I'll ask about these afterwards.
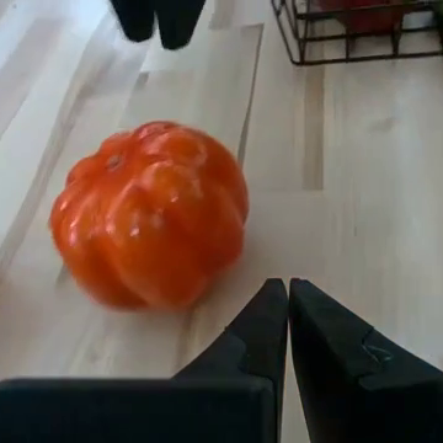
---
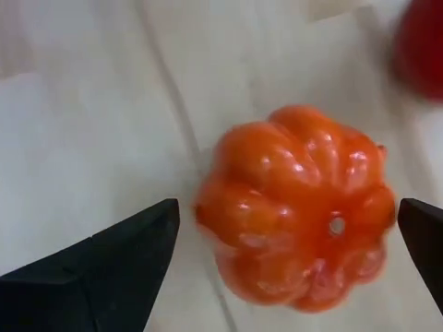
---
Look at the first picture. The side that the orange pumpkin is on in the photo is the left.
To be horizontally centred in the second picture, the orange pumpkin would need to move left.
